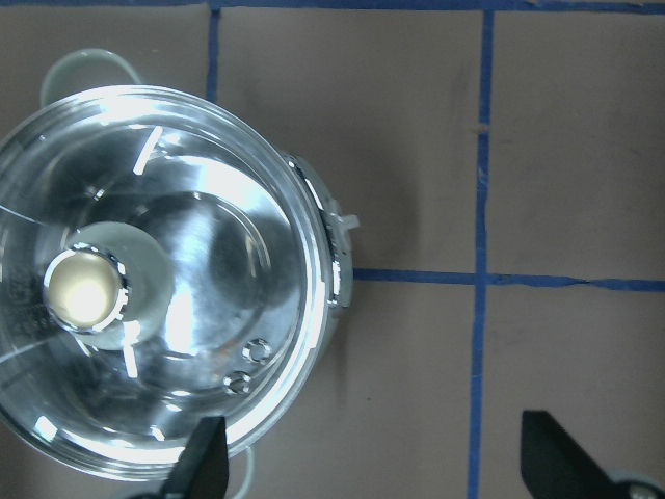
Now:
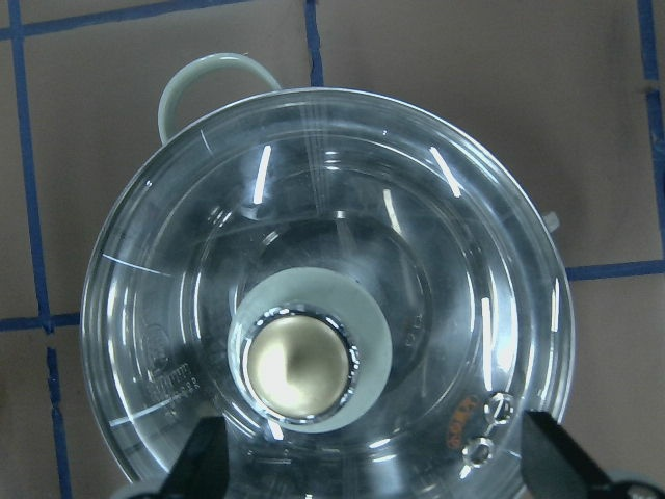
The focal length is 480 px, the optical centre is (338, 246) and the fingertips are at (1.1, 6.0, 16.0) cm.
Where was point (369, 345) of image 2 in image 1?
[155, 288]
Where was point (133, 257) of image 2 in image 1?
[11, 201]
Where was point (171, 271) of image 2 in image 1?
[48, 221]
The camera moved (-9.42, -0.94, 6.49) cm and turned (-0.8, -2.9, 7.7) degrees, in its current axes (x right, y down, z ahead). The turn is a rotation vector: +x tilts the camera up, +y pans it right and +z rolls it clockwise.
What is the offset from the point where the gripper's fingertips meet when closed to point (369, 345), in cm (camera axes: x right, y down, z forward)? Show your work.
Match in image 1: (155, 288)
Lens distortion: small
Corrected for the turn = (155, 288) rotated by (0.8, 2.9, -7.7) degrees = (189, 303)
Disparity in x = 189 − 369 = -180 px
Pixels from centre = 189 − 338 = -149 px
Depth = (focal length × move right − pixels from centre × move ahead) ÷ disparity = (480 × (-9.42) − (-149) × 6.49) ÷ (-180) = (-4521.6 − (-967.01)) ÷ (-180) = -3554.59 ÷ (-180) = 19.7 cm
Right of the camera = (x − centre x) × depth ÷ focal length = (369 − 338) × 19.7 ÷ 480 = 1.3 cm
Down from the camera = (y − centre y) × depth ÷ focal length = (345 − 246) × 19.7 ÷ 480 = 4.1 cm
From the fingertips = (right, down, depth) − fingertips = (1.3, 4.1, 19.7) − (1.1, 6.0, 16.0) = (0.2, -1.9, 3.7) cm
Between the fingers? no
